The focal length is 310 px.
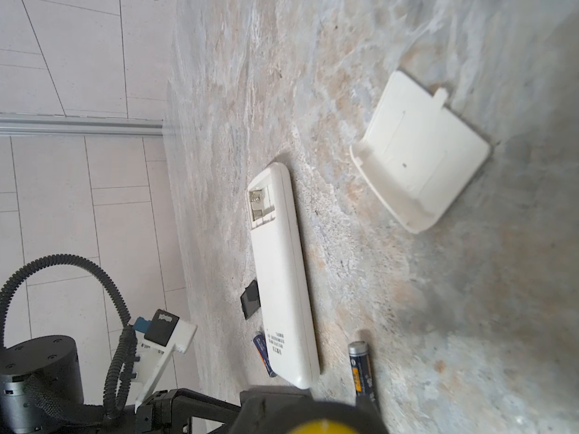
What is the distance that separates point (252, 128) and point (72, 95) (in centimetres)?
60.7

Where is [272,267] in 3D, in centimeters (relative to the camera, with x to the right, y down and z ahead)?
(-1.1, 3.2, 20.0)

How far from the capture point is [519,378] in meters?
0.087

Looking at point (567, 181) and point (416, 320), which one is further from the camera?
point (416, 320)

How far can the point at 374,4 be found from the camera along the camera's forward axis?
0.423ft

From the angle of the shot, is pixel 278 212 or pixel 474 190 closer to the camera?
pixel 474 190

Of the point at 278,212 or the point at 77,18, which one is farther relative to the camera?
the point at 77,18

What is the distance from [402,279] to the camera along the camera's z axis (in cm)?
12.6

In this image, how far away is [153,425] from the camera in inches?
10.93

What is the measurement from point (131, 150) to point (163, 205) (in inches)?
5.78

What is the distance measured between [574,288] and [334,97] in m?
0.120

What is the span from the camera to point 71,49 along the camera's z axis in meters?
0.570

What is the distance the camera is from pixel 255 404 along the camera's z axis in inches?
3.10

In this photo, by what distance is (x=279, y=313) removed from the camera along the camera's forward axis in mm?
196

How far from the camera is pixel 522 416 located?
0.087m

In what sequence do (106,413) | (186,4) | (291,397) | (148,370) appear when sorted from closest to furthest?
(291,397)
(106,413)
(148,370)
(186,4)

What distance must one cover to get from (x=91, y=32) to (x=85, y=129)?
26.8 centimetres

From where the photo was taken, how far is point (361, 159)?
0.133 meters

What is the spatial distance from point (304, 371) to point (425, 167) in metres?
0.131

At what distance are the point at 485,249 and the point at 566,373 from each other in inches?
1.42

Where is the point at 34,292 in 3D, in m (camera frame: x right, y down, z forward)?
(-0.528, 0.148, 0.661)

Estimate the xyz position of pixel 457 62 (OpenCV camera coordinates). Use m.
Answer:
(0.053, -0.045, 0.099)

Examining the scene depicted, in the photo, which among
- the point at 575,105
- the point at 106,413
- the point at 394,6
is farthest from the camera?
the point at 106,413
